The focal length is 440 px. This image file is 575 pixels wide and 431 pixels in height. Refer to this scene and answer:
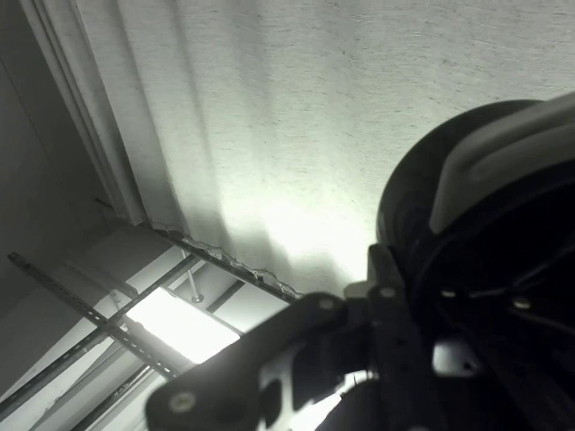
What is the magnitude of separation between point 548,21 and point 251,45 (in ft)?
2.496

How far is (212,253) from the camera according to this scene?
2.185 m

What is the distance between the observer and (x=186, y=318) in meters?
1.763

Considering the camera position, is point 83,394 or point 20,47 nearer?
point 83,394

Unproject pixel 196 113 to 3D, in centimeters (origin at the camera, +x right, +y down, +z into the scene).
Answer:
(-32.8, -36.8, 160.1)

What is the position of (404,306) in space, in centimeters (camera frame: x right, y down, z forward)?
(3.2, 2.5, 11.7)

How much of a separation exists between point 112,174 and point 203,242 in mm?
723

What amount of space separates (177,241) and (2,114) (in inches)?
66.64

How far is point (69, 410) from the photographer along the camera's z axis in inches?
86.58

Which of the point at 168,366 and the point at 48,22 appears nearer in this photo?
the point at 168,366

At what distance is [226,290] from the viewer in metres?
2.490

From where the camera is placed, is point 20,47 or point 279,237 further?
point 20,47

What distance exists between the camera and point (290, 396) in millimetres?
110

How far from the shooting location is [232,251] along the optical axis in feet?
6.511

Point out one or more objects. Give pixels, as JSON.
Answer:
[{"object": "pot", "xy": [420, 161]}]

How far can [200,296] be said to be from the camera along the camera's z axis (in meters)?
2.446

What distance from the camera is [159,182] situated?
2.176 metres

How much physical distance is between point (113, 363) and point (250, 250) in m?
1.063
